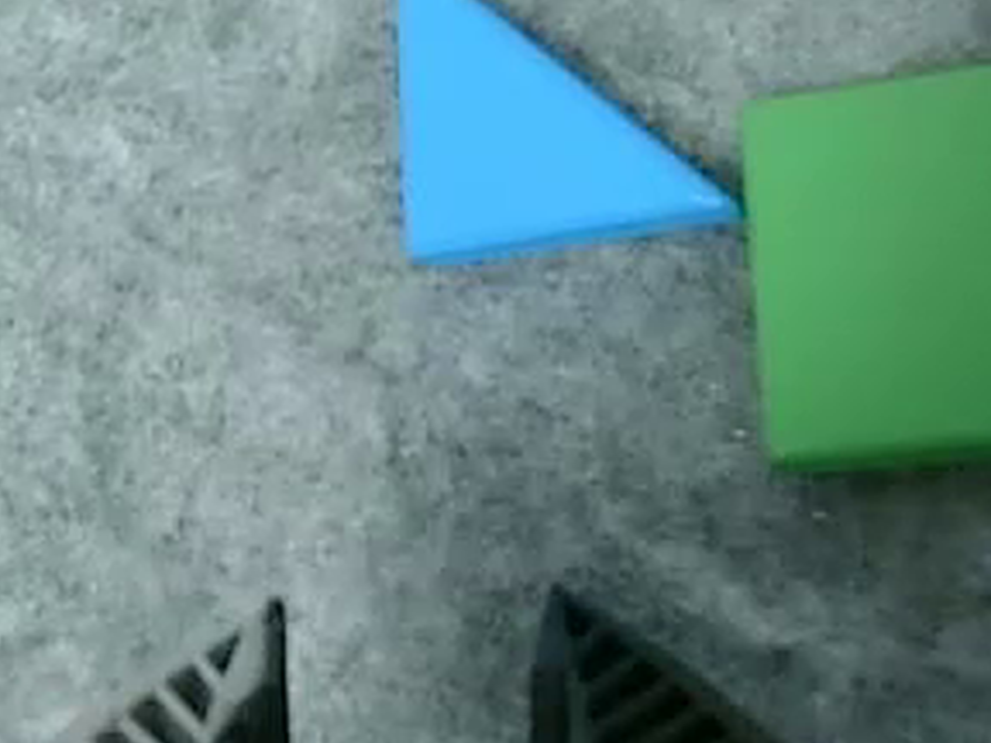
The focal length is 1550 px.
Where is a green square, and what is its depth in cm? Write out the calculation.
Pixel: (961, 290)
Opposite edges: (929, 78), (983, 456)
Apparent size = sqrt((983 - 929)**2 + (456 - 78)**2) = 382 px
Actual size ~ 3.2 cm
Distance from the camera = focal length * actual size / apparent size = 1550 * 3.2 / 382 = 13.0 cm
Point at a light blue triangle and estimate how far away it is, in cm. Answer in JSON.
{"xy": [517, 159], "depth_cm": 14.3}
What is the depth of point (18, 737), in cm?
14.8
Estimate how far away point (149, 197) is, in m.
0.156
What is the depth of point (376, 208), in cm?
14.9
